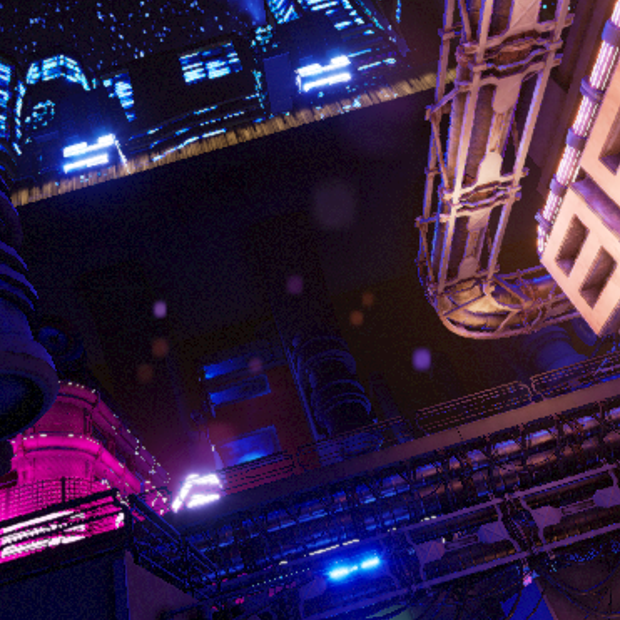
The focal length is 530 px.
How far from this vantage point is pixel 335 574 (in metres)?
7.67

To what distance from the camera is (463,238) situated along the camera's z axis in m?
21.7

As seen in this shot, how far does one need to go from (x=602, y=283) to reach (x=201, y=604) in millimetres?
15234

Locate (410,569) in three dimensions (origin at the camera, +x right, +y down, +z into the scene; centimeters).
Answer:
(401, 1059, 2174)

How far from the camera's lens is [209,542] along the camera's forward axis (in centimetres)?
2176

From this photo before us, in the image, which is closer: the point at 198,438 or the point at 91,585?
the point at 91,585

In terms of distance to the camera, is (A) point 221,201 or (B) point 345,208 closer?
(A) point 221,201

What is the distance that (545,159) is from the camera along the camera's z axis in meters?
23.3

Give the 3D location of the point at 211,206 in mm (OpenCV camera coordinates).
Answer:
(-13810, -14137, 73380)

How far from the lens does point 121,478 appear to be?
44302 mm

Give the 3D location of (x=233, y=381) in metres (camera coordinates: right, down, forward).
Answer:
(-11.68, 10.81, 78.60)

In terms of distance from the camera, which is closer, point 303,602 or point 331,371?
point 303,602

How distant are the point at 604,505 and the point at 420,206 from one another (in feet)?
205

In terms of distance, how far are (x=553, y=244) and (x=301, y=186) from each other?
195 ft

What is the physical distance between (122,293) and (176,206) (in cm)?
1445

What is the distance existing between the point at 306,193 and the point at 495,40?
61572 millimetres

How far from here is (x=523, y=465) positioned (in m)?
22.2

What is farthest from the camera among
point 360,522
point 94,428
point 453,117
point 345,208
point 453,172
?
point 345,208

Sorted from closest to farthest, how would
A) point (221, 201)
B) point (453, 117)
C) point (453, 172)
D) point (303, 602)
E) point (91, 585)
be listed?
point (91, 585), point (453, 117), point (453, 172), point (303, 602), point (221, 201)

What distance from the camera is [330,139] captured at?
7737 cm

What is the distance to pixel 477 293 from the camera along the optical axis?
25.1 metres

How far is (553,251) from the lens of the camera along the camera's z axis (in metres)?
18.1

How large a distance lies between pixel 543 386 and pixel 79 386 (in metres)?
48.6
